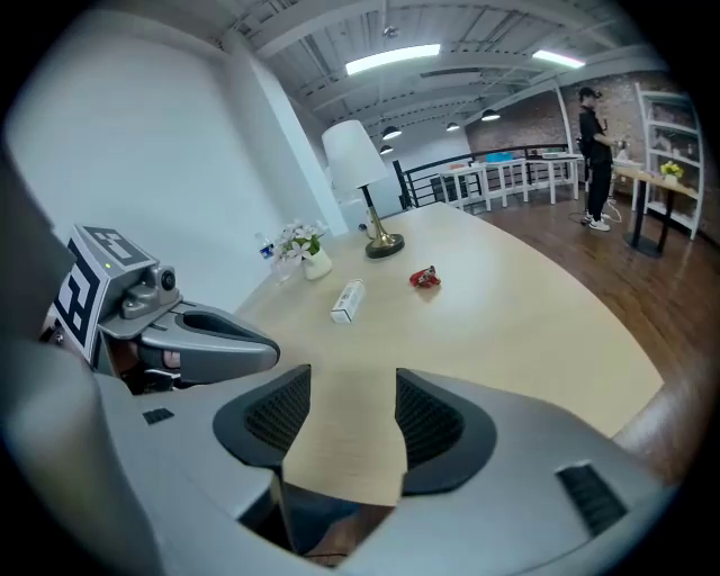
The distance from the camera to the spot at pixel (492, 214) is 81.9 in.
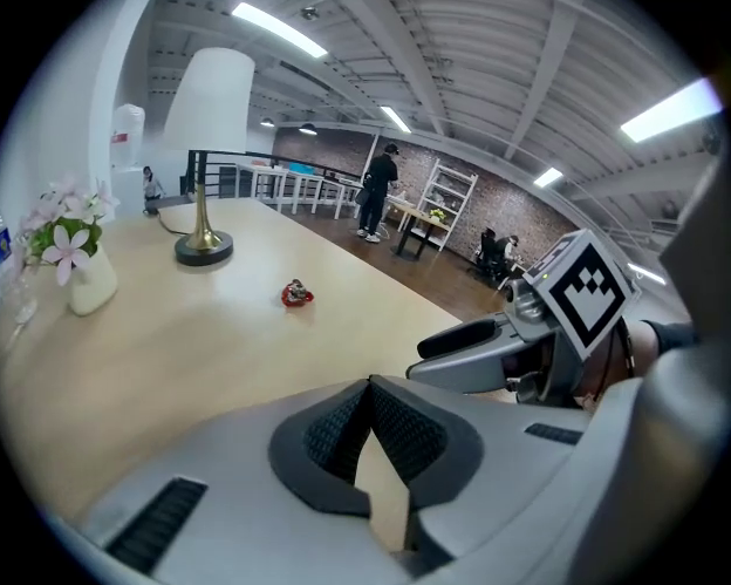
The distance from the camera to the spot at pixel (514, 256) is 135.9 in.
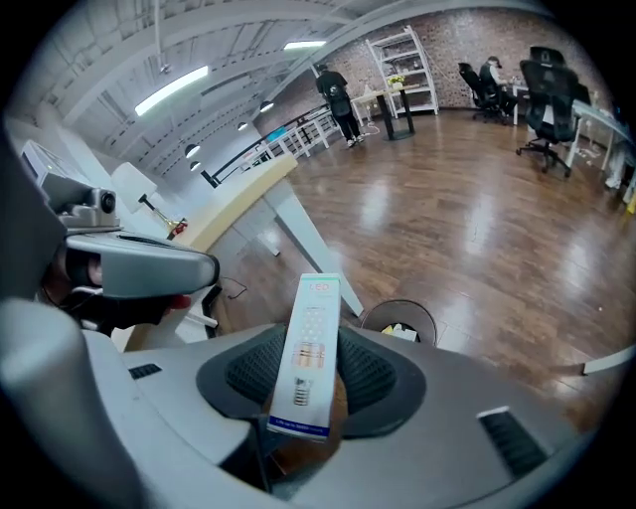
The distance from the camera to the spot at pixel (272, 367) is 3.5 in.
